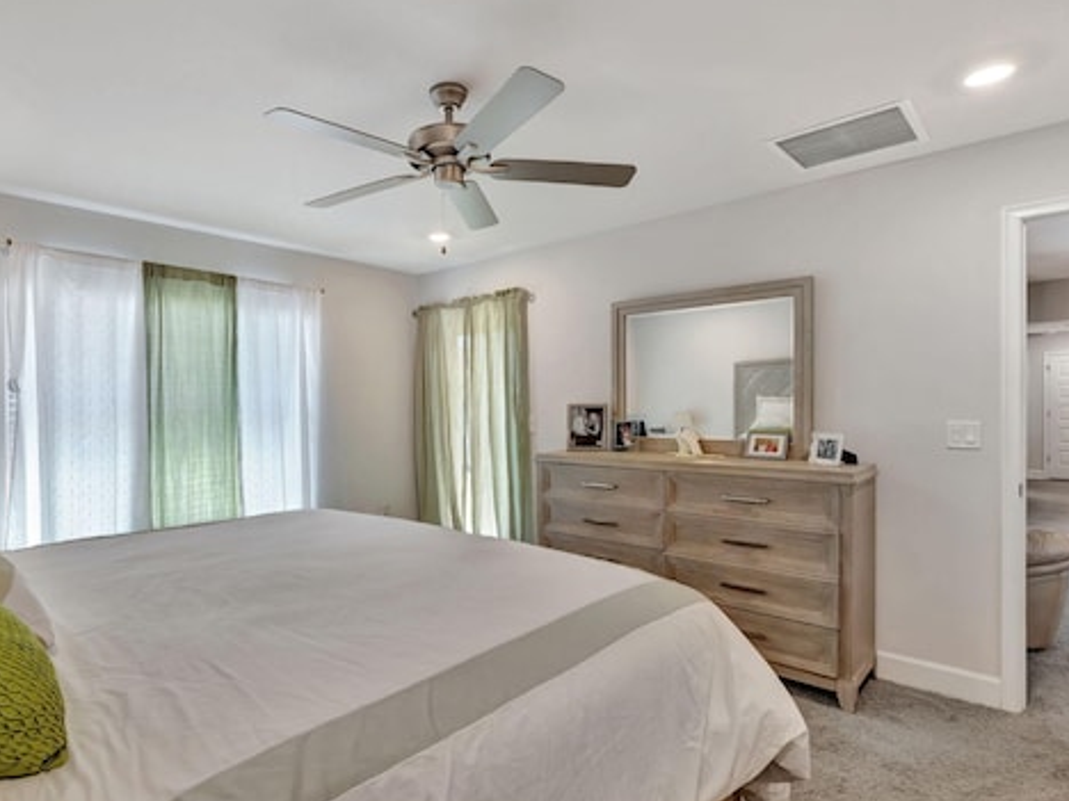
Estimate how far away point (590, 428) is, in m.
3.95
